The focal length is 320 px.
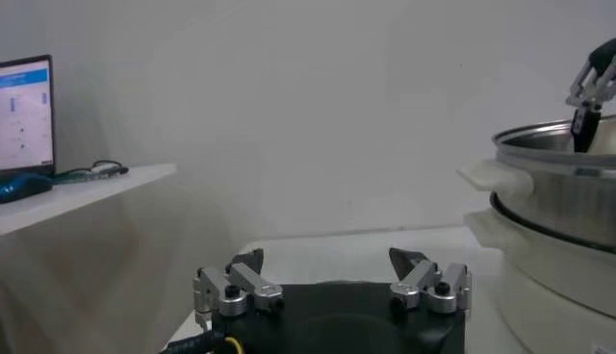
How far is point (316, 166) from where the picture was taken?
0.684m

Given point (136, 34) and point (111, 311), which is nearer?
point (136, 34)

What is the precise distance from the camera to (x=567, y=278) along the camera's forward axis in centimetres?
26.4

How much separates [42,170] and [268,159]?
46.5cm

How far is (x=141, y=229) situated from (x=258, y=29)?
0.550m

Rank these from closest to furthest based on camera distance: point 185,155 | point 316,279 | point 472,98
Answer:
point 316,279 < point 472,98 < point 185,155

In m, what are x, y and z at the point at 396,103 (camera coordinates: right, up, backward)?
(0.170, 0.153, -0.631)

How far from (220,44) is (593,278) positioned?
0.680 metres

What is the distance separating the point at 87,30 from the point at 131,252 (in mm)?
527

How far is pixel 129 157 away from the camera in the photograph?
0.742 meters

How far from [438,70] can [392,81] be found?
0.289 feet

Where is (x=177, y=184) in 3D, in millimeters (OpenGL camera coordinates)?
(-313, -10, -739)

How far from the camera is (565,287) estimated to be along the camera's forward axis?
26.8cm

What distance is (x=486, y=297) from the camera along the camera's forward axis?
1.394 ft

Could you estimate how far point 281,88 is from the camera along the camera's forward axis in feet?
2.155

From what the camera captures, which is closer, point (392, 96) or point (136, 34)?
point (392, 96)

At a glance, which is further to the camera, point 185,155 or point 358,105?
point 185,155

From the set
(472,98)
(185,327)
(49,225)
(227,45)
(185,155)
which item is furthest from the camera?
(49,225)

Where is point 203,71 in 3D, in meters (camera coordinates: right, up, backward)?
(-0.230, 0.231, -0.673)

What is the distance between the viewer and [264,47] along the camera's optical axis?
0.644 metres

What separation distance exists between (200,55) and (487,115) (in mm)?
596

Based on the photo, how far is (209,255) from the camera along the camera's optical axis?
2.525 feet

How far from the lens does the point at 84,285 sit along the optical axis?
84.2 cm
